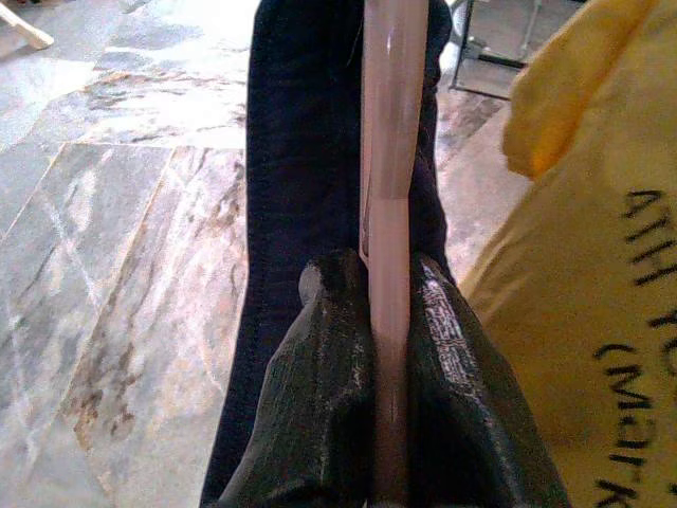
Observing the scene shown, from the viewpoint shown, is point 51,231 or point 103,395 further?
point 51,231

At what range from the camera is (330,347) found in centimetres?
6.3

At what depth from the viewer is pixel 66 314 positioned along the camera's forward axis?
0.883m

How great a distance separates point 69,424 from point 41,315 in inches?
9.60

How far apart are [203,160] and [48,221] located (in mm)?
383

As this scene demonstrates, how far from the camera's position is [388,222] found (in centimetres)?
7.6

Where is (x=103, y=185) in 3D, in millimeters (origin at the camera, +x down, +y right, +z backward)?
(-162, -579, -1056)

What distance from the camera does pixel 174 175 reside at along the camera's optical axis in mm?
1065

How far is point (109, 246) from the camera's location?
3.161 feet

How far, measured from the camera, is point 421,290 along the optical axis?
0.073m

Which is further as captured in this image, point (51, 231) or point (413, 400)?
point (51, 231)

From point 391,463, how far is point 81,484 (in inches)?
34.29

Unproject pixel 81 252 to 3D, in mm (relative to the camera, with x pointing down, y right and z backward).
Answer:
(2, -572, -958)

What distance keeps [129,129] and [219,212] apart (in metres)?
0.399

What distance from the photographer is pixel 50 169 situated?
3.572ft

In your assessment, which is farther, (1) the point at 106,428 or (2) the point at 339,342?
(1) the point at 106,428

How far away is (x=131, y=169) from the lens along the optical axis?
107.9 cm
